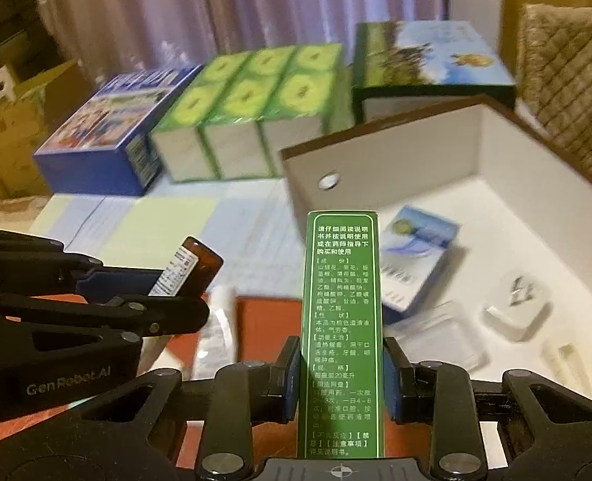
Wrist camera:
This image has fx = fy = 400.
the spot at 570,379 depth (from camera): 26cm
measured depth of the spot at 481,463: 5cm
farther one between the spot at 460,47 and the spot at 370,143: the spot at 460,47
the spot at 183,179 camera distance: 58cm
